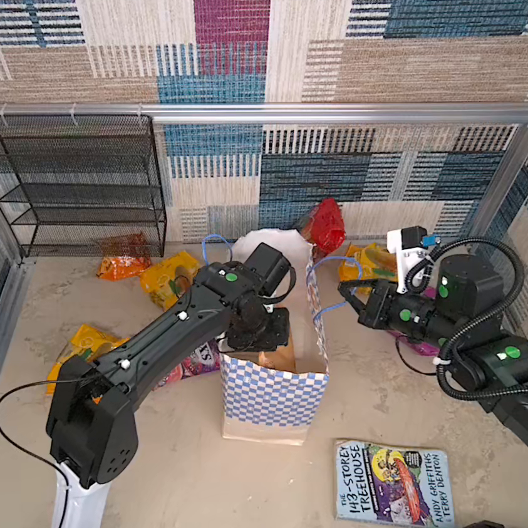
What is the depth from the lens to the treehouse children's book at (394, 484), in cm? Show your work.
Edge pixels: (391, 525), (398, 444)
Actual size ≈ 13.5 cm
Size in pixels = √((398 - 391)² + (525 - 444)²) = 81 px
Focal length ≈ 480 px
Depth = focal length × actual size / size in pixels = 480 × 13.5 / 81 = 80.0 cm
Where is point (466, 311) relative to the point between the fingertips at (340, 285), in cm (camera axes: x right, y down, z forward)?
10.3, 3.3, -18.3
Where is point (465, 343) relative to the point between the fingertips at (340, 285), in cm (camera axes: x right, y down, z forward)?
10.2, 7.0, -18.2
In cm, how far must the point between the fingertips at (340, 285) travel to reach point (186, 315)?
27.5
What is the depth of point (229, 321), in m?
0.630
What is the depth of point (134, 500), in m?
0.841
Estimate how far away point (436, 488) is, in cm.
82.7
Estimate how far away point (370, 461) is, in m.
0.853
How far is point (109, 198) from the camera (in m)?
1.160
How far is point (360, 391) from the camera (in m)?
0.977
